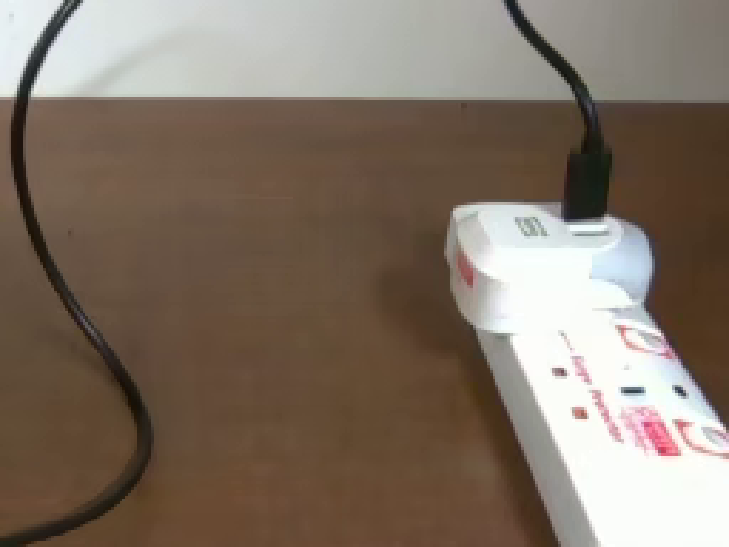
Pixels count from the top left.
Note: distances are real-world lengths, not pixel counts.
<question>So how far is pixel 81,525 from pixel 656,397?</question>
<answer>197mm</answer>
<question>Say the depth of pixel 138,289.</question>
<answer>399mm</answer>
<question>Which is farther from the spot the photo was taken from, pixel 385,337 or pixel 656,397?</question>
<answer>Pixel 385,337</answer>
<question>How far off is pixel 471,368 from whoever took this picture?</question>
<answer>376mm</answer>
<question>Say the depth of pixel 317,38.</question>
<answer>577mm</answer>
